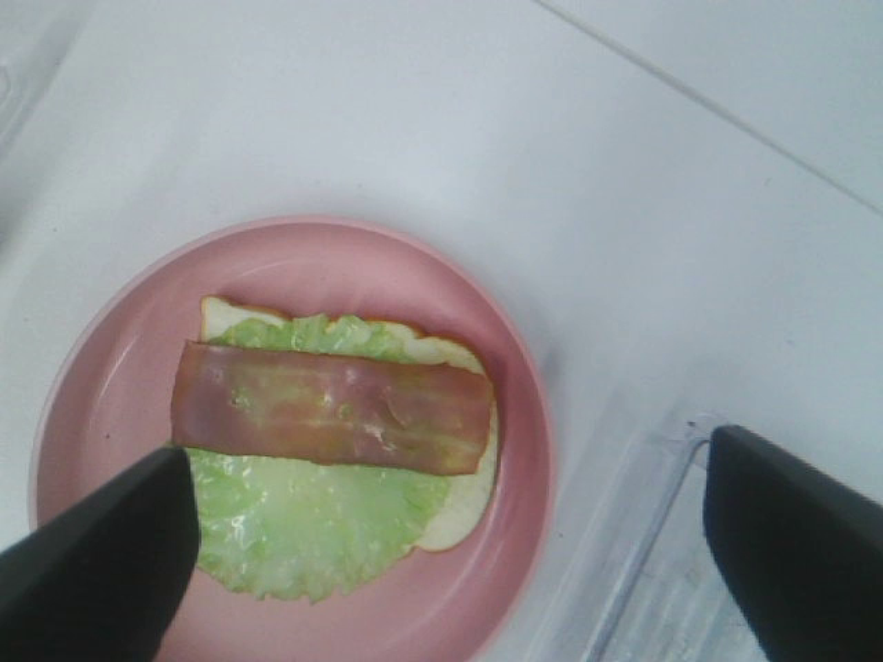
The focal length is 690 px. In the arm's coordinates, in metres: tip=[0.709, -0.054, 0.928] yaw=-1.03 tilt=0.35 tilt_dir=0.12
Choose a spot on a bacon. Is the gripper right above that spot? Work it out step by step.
Bacon: at (318, 407)
Where the gripper would land: (371, 365)
Error right in the picture: about -0.021 m
Error up in the picture: about -0.016 m
Picture right, in the arm's axes = (cos(yaw), sin(yaw)) = (cos(-1.03), sin(-1.03)) = (0.515, -0.857)
Picture up, in the arm's axes = (-sin(yaw), cos(yaw)) = (0.857, 0.515)
Move = error right * picture right + error up * picture up = -0.021 * (0.515, -0.857) + (-0.016) * (0.857, 0.515) = (-0.025, 0.010) m
Target = tip + move = (0.709, -0.054) + (-0.025, 0.010) = (0.684, -0.044) m
Distance to move = sqrt((-0.025)^2 + 0.010^2) = 0.027 m
Lined up (within 0.02 m)? 0.027 >= 0.02, so no
